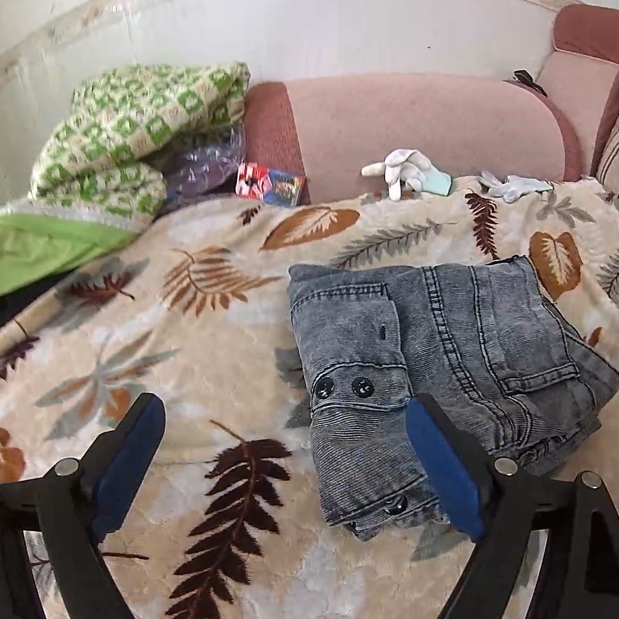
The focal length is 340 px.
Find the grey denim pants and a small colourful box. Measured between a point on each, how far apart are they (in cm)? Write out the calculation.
Grey denim pants: at (440, 362), depth ≈ 22.3 cm
Small colourful box: at (268, 185), depth ≈ 56.7 cm
Difference across the image ≈ 28.5 cm
Depth difference = 56.7 - 22.3 = 34.4 cm
Straight-line distance = √(difference across the image² + depth difference²) = √(28.5² + 34.4²) = 44.7 cm
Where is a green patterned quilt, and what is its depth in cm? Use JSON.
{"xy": [130, 146], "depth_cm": 47.2}
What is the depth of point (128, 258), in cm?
48.0
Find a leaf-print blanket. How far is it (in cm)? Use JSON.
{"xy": [152, 345], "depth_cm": 33.5}
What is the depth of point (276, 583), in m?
0.156
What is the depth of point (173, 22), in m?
0.578
